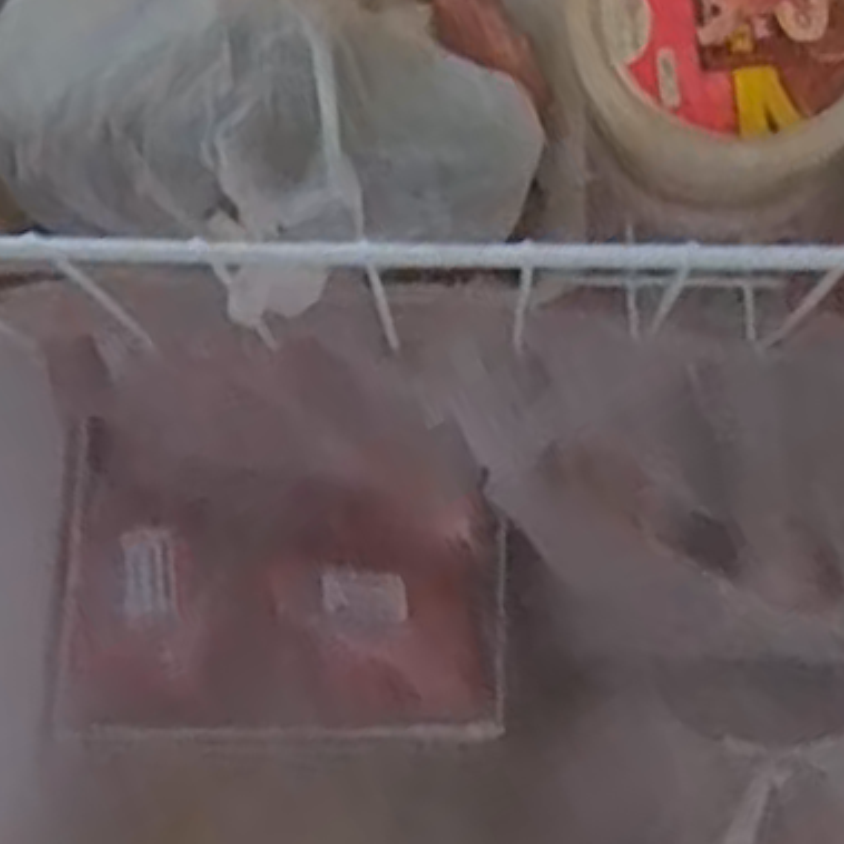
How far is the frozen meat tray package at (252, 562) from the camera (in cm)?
76.6
